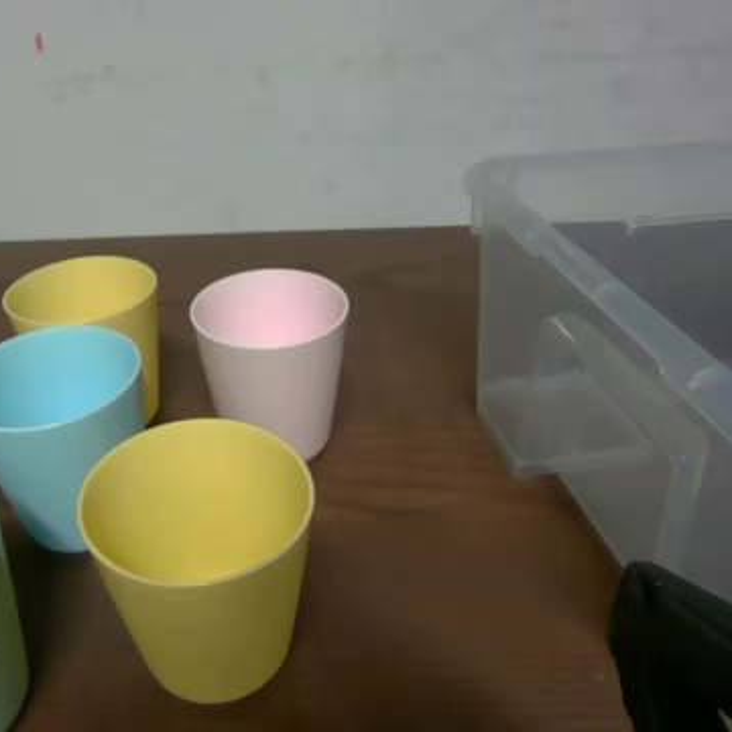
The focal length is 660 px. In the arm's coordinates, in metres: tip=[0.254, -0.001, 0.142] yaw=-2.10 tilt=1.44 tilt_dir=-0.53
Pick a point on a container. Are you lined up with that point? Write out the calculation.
Container: at (669, 251)
Spot straight below the gripper: below the picture
Offset right in the picture ≈ 0.208 m
Offset up in the picture ≈ 0.266 m
Picture right, in the arm's axes = (cos(yaw), sin(yaw)) = (cos(-2.10), sin(-2.10)) = (-0.505, -0.863)
Picture up, in the arm's axes = (-sin(yaw), cos(yaw)) = (0.863, -0.505)
Move = offset right * picture right + offset up * picture up = 0.208 * (-0.505, -0.863) + 0.266 * (0.863, -0.505) = (0.125, -0.314) m
Target = tip + move = (0.254, -0.001) + (0.125, -0.314) = (0.379, -0.315) m
Distance to move = sqrt(0.125^2 + (-0.314)^2) = 0.338 m
Lined up (within 0.02 m)? 0.338 >= 0.02, so no
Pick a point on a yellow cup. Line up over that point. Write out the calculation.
Yellow cup: at (200, 495)
Spot straight below the gripper: below the picture
Offset right in the picture ≈ -0.032 m
Offset up in the picture ≈ 0.122 m
Picture right, in the arm's axes = (cos(yaw), sin(yaw)) = (cos(-2.10), sin(-2.10)) = (-0.505, -0.863)
Picture up, in the arm's axes = (-sin(yaw), cos(yaw)) = (0.863, -0.505)
Move = offset right * picture right + offset up * picture up = -0.032 * (-0.505, -0.863) + 0.122 * (0.863, -0.505) = (0.121, -0.034) m
Target = tip + move = (0.254, -0.001) + (0.121, -0.034) = (0.375, -0.035) m
Distance to move = sqrt(0.121^2 + (-0.034)^2) = 0.126 m
Lined up to begin with (within 0.02 m)? 0.126 >= 0.02, so no
